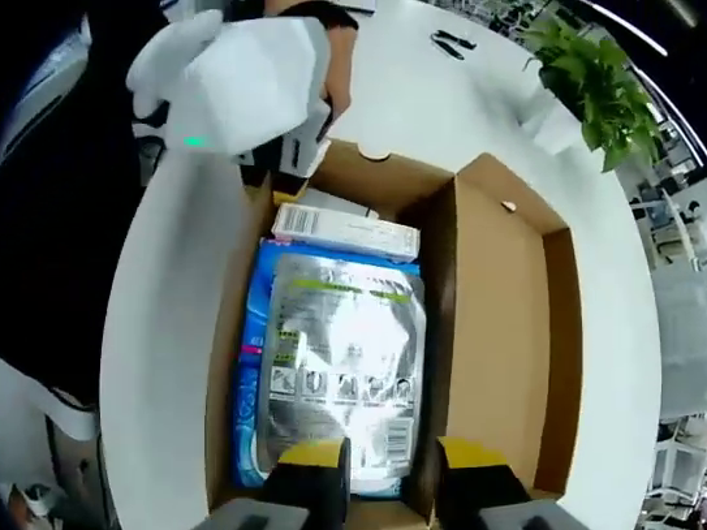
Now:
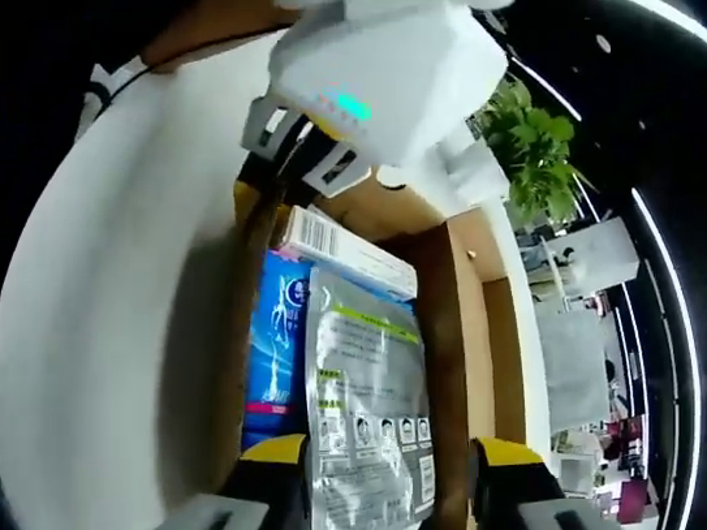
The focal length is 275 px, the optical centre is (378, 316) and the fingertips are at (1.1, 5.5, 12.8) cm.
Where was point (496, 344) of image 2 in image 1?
[556, 307]
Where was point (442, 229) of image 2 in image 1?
[450, 186]
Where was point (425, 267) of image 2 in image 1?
[440, 227]
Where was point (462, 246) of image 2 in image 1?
[493, 199]
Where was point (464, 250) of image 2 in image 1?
[497, 203]
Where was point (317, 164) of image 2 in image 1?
[281, 157]
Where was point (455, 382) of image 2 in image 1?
[448, 343]
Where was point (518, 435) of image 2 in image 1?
[573, 416]
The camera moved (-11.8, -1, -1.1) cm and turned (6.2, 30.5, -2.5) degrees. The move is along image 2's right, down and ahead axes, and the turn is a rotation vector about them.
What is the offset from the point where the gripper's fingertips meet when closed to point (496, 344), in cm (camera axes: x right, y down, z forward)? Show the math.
In image 1: (556, 307)
Lens distortion: too large to triangulate
Depth ≈ 34.2 cm
Right of the camera ≈ 15.8 cm
Down from the camera ≈ 3.7 cm
Offset = (right, down, depth) − fingertips = (15.8, 3.7, 34.2) − (1.1, 5.5, 12.8) = (14.7, -1.8, 21.4) cm
If I closed now, would that point be between the fingertips? no
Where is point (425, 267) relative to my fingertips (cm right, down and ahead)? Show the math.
In image 1: (440, 227)
Lens distortion: small
Corrected for the turn = (440, 227) rotated by (-6.2, -30.5, 2.5) degrees = (293, 257)
Parallax in x = 293 − 425 = -132 px
Pixels from centre = 293 − 378 = -85 px
Depth = (focal length × move right − pixels from centre × move ahead) ÷ parallax = (275 × (-11.8) − (-85) × (-1.1)) ÷ (-132) = (-3245 − 93.5) ÷ (-132) = -3338.5 ÷ (-132) = 25.3 cm
Right of the camera = (x − centre x) × depth ÷ focal length = (425 − 378) × 25.3 ÷ 275 = 4.3 cm
Down from the camera = (y − centre y) × depth ÷ focal length = (267 − 316) × 25.3 ÷ 275 = -4.5 cm
Offset = (right, down, depth) − fingertips = (4.3, -4.5, 25.3) − (1.1, 5.5, 12.8) = (3.2, -10.0, 12.5) cm
If I closed now, would that point be between the fingertips? no
